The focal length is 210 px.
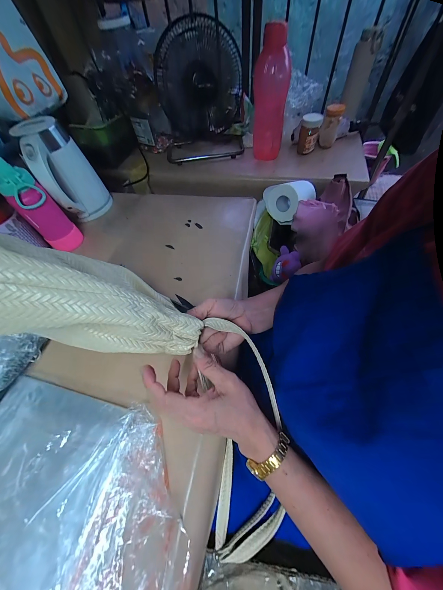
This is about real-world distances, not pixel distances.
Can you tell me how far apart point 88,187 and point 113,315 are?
563mm

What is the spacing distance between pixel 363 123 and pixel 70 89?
1.070 m

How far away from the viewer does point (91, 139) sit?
29.41 inches

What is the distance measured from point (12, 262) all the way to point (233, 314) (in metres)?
0.248

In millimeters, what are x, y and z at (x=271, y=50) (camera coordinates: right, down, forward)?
(135, -666, 582)

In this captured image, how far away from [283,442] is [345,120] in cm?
107.0

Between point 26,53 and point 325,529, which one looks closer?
point 325,529

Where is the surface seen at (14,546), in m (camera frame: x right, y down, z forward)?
(-0.258, 0.314, 0.266)

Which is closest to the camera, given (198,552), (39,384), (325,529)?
(325,529)

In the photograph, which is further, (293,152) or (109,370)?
(293,152)

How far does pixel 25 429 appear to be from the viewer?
0.336 metres

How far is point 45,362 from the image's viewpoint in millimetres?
394

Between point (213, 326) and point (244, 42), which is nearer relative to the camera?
point (213, 326)

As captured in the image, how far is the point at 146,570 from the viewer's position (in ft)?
0.815

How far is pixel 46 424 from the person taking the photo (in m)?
0.332

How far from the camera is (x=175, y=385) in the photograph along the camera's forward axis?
277mm

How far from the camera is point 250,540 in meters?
0.312

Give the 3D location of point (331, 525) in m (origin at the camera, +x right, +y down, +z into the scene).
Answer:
(0.111, 0.232, 0.215)

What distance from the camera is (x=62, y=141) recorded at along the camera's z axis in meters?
0.519

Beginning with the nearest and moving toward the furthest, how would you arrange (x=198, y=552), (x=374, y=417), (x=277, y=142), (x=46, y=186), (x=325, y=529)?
(x=374, y=417)
(x=325, y=529)
(x=198, y=552)
(x=46, y=186)
(x=277, y=142)

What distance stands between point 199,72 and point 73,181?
0.511 meters

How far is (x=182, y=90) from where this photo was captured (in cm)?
69.7

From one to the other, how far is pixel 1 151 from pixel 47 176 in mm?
191
